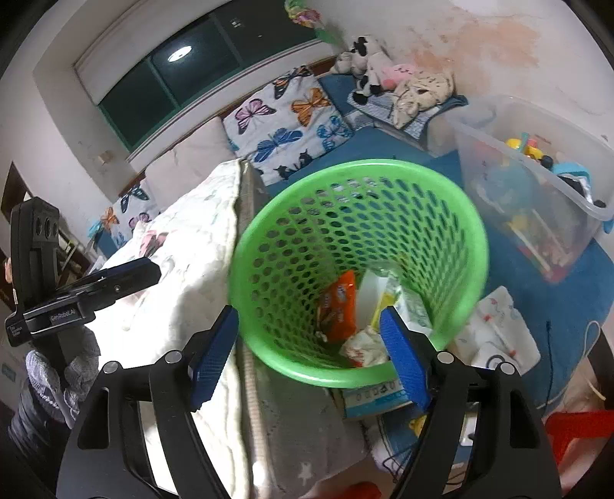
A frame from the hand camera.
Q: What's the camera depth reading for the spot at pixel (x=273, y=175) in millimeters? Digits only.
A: 1138
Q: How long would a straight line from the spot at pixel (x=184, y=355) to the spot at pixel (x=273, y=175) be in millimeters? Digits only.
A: 1145
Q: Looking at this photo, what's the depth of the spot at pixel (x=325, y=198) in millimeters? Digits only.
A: 334
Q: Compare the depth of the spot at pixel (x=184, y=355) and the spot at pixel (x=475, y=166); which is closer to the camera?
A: spot at pixel (x=184, y=355)
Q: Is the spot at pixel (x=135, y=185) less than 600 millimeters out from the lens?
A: No
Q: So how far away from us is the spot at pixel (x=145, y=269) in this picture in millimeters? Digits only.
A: 147
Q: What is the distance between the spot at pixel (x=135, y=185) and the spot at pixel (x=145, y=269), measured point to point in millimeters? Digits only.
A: 1430
